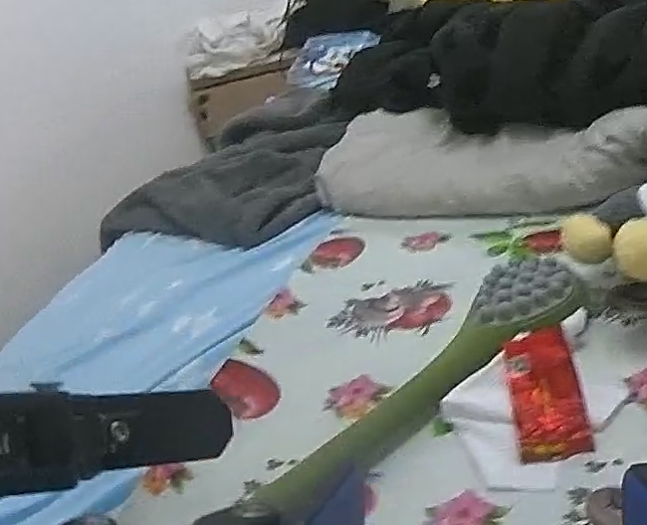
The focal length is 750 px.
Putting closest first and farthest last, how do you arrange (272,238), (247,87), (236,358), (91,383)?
(236,358)
(91,383)
(272,238)
(247,87)

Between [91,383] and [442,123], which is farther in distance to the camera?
[442,123]

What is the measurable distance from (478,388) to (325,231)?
1.436 feet

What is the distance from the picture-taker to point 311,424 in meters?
0.61

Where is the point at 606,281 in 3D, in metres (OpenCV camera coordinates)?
(0.264, 0.017, 0.657)

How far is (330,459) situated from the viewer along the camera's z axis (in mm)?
526

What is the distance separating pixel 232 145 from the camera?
1266 millimetres

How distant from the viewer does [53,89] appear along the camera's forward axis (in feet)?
5.53

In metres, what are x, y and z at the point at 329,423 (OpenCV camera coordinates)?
(0.003, 0.132, 0.605)

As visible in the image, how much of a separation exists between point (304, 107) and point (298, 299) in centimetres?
60.7

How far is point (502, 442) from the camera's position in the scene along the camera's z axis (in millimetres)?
511

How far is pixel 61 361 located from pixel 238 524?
2.672ft

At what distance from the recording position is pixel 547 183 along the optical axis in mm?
803

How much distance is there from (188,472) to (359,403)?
6.14 inches

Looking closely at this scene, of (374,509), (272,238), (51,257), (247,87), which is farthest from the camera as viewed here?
(247,87)

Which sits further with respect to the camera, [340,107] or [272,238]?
[340,107]

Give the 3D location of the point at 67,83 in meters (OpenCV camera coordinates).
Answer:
(-0.646, -0.438, 1.716)

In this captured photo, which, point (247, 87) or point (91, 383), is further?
point (247, 87)

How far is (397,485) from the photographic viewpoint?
1.688 ft

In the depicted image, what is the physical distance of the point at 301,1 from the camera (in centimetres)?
210.9

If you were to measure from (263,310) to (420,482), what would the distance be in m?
0.33

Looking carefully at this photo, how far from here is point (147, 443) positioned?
17.8cm

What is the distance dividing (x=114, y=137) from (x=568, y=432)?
1.63m
